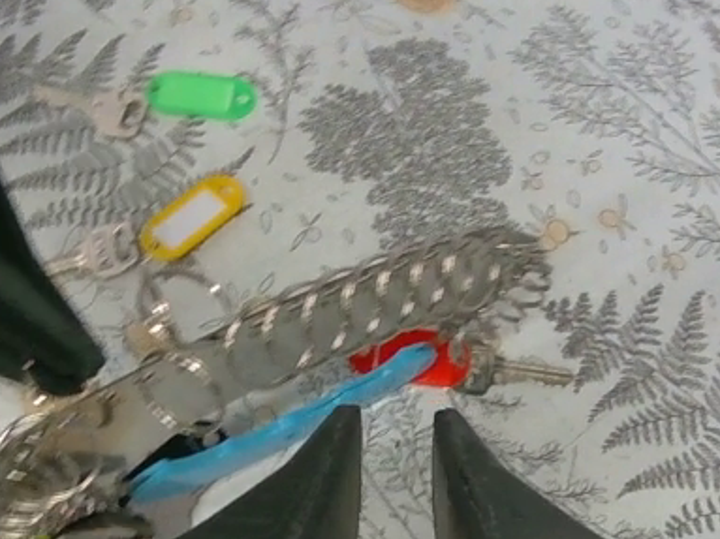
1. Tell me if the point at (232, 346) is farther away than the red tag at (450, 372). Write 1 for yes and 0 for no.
0
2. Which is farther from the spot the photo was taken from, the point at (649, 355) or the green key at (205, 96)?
the green key at (205, 96)
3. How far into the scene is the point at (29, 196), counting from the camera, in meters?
0.323 m
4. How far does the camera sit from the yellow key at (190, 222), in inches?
12.2 in
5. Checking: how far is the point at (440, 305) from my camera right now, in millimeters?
193 mm
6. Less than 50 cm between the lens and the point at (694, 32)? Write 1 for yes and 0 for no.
1
